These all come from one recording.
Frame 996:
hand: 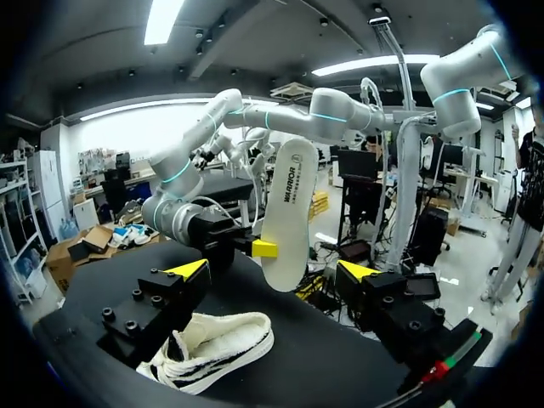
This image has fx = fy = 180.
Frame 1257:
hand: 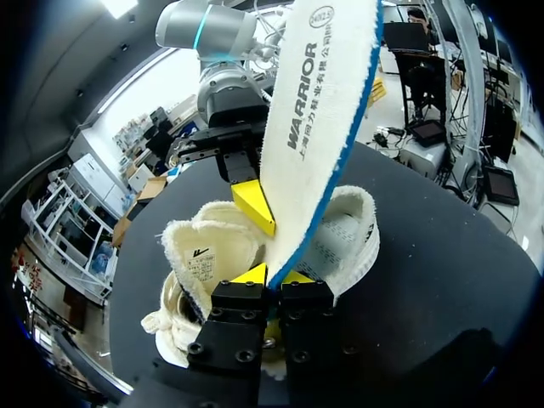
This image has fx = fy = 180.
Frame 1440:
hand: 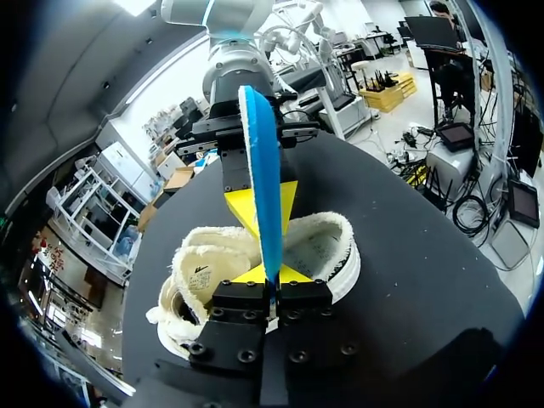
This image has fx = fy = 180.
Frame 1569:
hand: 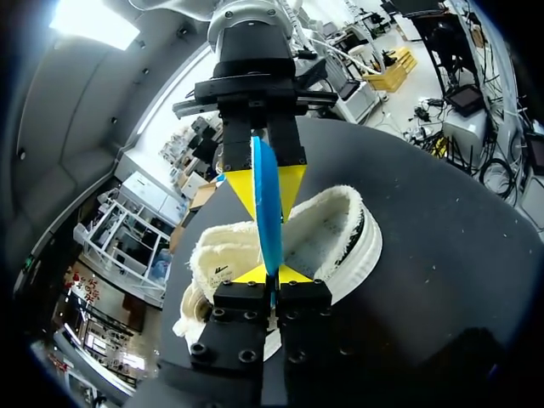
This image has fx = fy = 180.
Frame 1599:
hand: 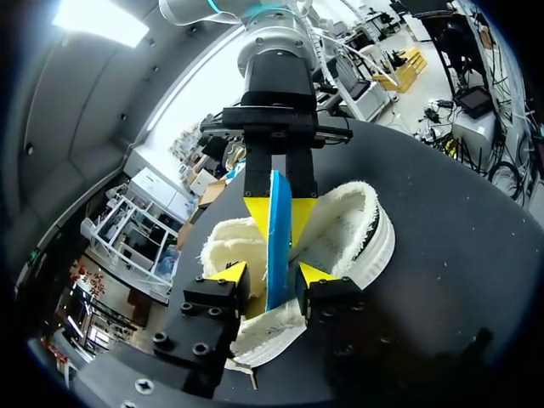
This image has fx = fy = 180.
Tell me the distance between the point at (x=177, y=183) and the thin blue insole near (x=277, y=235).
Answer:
4.91 m
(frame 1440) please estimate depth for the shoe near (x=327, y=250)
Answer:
0.15 m
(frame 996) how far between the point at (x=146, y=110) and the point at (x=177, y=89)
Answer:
0.96 m
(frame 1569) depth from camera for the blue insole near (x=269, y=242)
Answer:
0.09 m
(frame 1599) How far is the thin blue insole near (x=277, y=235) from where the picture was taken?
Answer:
0.10 m
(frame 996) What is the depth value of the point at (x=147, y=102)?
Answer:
3.14 m
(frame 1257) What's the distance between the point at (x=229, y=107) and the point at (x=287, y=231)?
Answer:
0.14 m
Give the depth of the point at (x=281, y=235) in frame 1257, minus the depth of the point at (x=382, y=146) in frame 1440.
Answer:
-1.18 m
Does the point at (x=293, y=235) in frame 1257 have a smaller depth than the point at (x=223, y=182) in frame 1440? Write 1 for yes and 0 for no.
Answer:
1
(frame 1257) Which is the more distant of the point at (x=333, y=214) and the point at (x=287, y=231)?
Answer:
the point at (x=333, y=214)
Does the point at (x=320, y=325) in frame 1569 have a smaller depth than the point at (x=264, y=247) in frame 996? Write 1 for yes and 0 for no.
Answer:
1
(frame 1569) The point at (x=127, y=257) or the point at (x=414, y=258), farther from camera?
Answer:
the point at (x=127, y=257)
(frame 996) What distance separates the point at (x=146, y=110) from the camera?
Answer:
3.29 m
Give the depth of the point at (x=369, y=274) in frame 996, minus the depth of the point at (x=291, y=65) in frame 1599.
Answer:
-0.05 m
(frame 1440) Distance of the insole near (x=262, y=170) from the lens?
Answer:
0.06 m
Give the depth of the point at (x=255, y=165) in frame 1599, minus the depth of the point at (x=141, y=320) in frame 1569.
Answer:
-2.52 m
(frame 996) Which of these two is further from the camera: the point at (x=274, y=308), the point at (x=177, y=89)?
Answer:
the point at (x=177, y=89)
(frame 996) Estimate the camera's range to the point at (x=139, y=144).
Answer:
3.41 m
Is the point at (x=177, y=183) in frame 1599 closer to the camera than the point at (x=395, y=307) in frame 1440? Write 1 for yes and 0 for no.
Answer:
0
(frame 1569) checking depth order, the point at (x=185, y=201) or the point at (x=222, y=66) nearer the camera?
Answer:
the point at (x=222, y=66)
